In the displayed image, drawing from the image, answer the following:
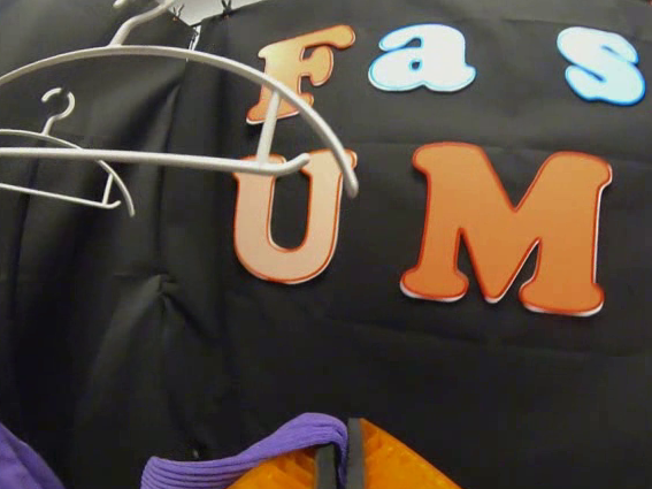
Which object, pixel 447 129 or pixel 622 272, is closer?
pixel 622 272

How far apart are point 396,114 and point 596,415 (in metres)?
0.803

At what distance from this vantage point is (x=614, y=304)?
493 millimetres

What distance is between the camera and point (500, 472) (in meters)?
0.503

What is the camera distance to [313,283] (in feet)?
2.503

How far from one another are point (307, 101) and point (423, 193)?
422 mm

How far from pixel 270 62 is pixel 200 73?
0.785 feet

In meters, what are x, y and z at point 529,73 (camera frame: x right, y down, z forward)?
(0.442, -0.438, 0.643)

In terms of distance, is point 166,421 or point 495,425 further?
point 166,421

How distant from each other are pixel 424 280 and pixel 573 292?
277mm

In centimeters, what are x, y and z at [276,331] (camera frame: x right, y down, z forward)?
(-11.0, 21.7, 78.5)

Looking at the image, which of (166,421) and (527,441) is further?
(166,421)

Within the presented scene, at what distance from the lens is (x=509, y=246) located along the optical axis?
0.598 metres

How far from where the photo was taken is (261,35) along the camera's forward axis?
1.024 meters

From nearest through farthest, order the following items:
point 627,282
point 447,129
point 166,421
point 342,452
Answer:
point 342,452 < point 627,282 < point 447,129 < point 166,421

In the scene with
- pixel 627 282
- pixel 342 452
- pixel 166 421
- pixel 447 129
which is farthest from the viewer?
pixel 166 421

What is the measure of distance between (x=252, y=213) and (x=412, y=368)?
0.536 meters

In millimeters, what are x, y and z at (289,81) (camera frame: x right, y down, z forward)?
(-102, -509, 920)

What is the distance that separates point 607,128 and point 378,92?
0.519 metres

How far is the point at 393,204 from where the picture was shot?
71.6 centimetres

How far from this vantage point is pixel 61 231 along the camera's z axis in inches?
27.83

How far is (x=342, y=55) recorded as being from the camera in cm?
86.5

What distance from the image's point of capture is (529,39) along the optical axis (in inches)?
25.71
